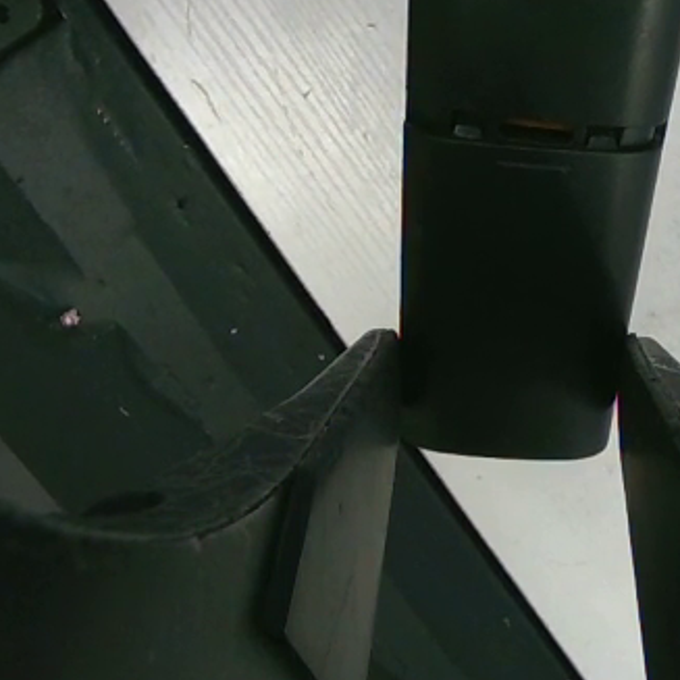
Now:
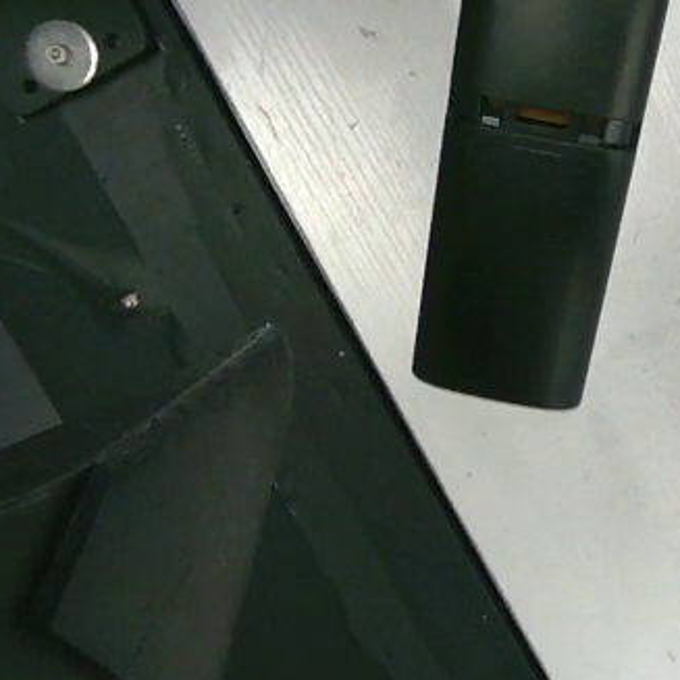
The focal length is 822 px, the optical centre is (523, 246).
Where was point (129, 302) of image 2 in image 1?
[70, 319]
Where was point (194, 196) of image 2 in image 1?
[128, 191]
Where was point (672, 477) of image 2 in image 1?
out of view
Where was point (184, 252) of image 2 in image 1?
[125, 257]
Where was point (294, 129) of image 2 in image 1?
[236, 103]
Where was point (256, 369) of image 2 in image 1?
on the gripper
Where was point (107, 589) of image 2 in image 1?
on the gripper
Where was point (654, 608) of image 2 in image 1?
out of view
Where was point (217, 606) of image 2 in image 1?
on the gripper
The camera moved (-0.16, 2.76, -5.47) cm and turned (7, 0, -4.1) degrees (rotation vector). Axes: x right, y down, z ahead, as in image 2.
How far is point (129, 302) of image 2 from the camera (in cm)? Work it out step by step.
Same point in image 1: (70, 319)
Lens distortion: small
Without the rotation = (70, 319) rotated by (-7, 0, 4.1) degrees = (55, 388)
Disparity in y = 388 - 302 = 86 px
Pixels from centre = 388 - 246 = 142 px
Depth = (focal length * move down - pixels from centre * move ahead) / disparity = (822 * 2.76 - 142 * (-5.47)) / 86 = (2268.72 - (-776.74)) / 86 = 3045.46 / 86 = 35.4 cm
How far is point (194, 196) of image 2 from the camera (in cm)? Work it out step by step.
Same point in image 1: (128, 191)
Lens distortion: small
Without the rotation = (128, 191) rotated by (-7, 0, 4.1) degrees = (130, 263)
Disparity in y = 263 - 196 = 67 px
Pixels from centre = 263 - 246 = 17 px
Depth = (focal length * move down - pixels from centre * move ahead) / disparity = (822 * 2.76 - 17 * (-5.47)) / 67 = (2268.72 - (-92.99)) / 67 = 2361.71 / 67 = 35.2 cm
